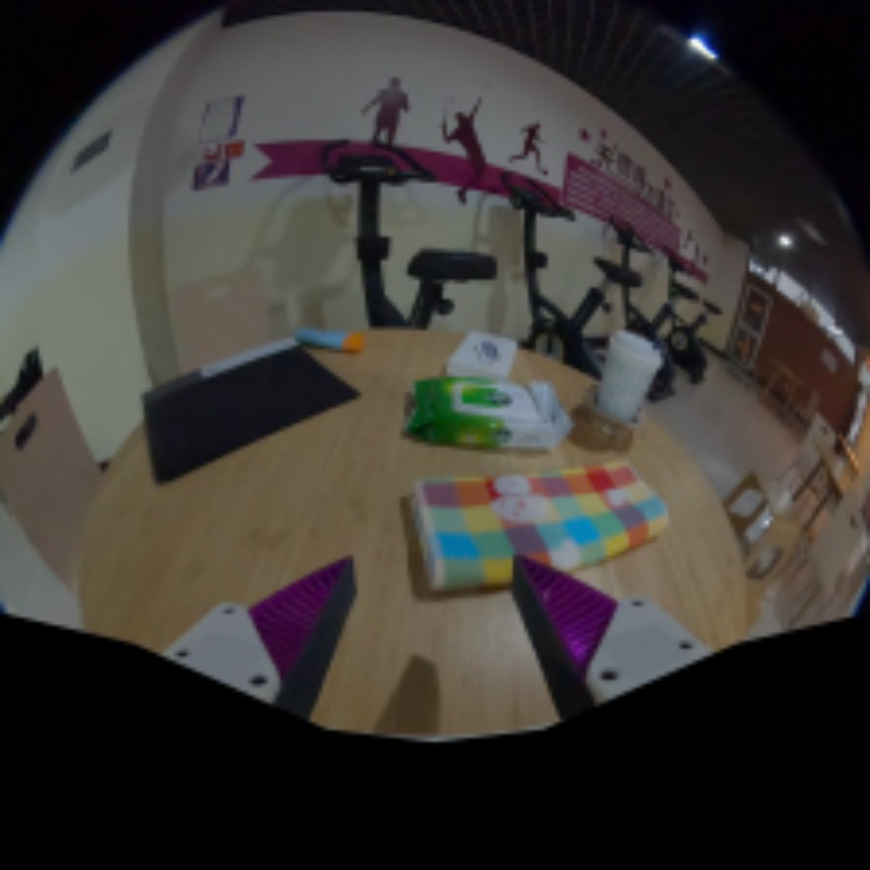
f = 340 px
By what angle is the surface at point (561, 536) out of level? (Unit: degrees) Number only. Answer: 1
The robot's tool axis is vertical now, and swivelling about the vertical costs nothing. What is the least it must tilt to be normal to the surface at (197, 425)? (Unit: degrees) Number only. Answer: 4
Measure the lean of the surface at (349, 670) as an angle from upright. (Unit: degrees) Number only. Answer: 90
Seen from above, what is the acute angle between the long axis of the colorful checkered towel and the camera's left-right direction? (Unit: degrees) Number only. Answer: 13
